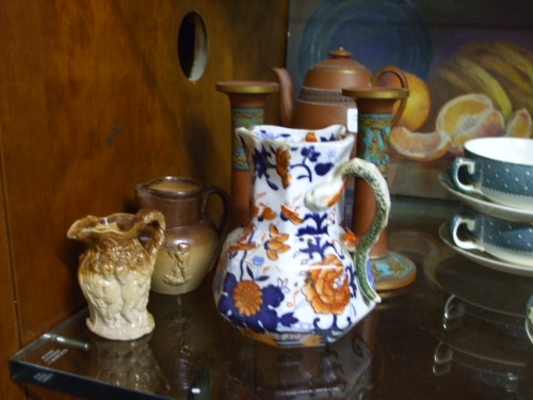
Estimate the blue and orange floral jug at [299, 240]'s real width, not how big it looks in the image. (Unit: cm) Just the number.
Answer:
11.8
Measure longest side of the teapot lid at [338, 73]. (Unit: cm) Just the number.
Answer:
6.8
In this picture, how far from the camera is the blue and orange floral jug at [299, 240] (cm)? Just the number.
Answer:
75.1
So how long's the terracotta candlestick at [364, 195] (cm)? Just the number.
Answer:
19.7
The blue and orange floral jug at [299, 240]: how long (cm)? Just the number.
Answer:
18.1
